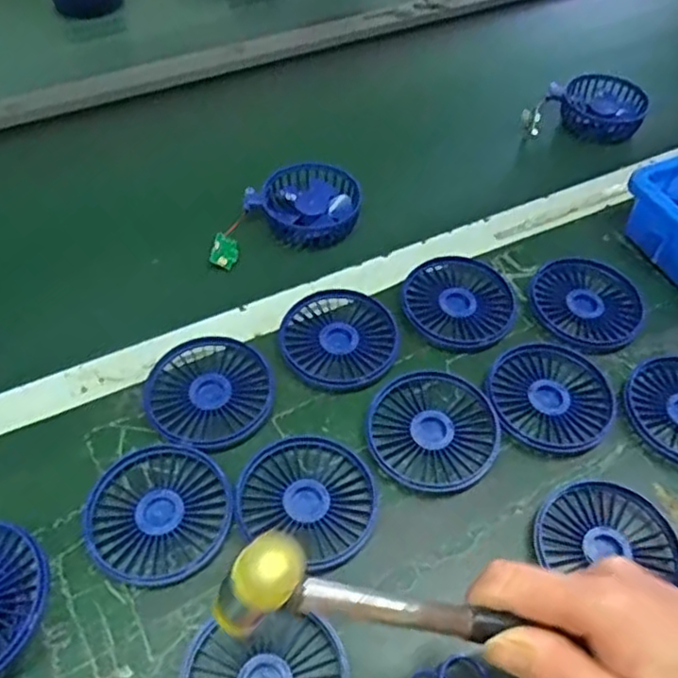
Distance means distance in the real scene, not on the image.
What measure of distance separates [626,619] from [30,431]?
375 mm

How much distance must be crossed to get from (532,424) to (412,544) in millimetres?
123

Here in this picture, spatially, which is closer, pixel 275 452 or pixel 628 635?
pixel 628 635

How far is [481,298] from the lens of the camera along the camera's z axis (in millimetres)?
517

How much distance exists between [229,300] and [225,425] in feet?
2.01

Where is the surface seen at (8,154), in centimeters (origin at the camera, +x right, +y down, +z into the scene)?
(-43.1, -24.1, 86.3)

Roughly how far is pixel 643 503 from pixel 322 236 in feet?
1.08

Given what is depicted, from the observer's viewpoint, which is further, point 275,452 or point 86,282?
point 86,282

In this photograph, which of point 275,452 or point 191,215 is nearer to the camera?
point 275,452

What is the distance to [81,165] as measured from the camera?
90.0 cm

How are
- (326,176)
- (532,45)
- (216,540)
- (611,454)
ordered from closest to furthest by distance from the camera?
1. (216,540)
2. (611,454)
3. (326,176)
4. (532,45)

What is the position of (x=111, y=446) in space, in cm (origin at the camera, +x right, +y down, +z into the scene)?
(-15.2, 7.2, 44.3)

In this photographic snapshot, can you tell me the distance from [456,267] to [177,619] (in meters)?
0.33

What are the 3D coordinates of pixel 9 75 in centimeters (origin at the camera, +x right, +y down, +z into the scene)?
(-42.1, -33.8, 84.5)

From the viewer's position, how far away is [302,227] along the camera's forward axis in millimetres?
571

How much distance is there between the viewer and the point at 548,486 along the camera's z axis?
1.422 feet

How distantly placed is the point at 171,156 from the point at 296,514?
679mm

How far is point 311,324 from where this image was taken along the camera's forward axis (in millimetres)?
499

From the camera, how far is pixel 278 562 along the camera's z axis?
0.832 feet

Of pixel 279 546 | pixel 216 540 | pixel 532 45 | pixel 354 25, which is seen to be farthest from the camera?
pixel 532 45

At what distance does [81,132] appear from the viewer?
0.88 metres

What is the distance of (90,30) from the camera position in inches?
34.43

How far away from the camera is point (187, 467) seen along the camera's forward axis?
43.3 cm
